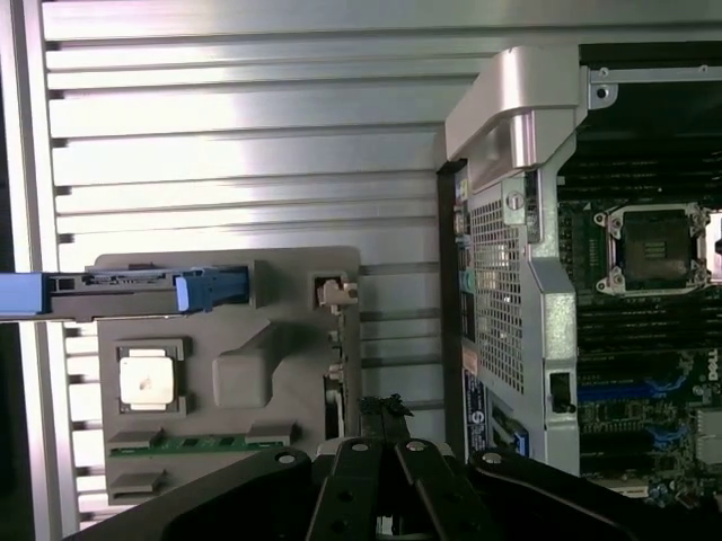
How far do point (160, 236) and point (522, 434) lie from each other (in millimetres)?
312

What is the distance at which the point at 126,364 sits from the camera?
1.155 feet

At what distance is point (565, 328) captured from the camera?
0.21 m

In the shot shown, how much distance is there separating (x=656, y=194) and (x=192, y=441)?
0.43 m

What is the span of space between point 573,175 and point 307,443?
314mm

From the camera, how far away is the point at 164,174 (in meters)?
0.37

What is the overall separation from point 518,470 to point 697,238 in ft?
1.21

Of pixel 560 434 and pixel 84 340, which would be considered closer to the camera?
pixel 560 434

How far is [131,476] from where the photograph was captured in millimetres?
364

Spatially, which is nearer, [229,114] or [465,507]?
[465,507]

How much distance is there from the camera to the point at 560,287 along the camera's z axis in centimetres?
21.4

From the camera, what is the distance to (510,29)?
1.215ft

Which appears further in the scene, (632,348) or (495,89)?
(632,348)

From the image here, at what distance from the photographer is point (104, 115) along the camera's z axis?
369 mm

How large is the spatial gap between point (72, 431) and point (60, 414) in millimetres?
18

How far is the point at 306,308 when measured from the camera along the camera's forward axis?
0.37 m

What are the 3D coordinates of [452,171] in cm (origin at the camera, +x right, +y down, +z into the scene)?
(7.4, -8.3, 35.4)

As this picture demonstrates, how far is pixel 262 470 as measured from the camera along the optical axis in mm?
94

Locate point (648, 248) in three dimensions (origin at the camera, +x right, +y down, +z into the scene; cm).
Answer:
(23.8, -2.2, 36.4)

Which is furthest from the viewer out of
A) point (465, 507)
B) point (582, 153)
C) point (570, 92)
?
point (582, 153)

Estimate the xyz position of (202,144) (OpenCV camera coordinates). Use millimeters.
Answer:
(-132, -110, 370)

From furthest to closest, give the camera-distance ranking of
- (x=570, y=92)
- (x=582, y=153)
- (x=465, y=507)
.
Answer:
(x=582, y=153), (x=570, y=92), (x=465, y=507)

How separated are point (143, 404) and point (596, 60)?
1.252 ft
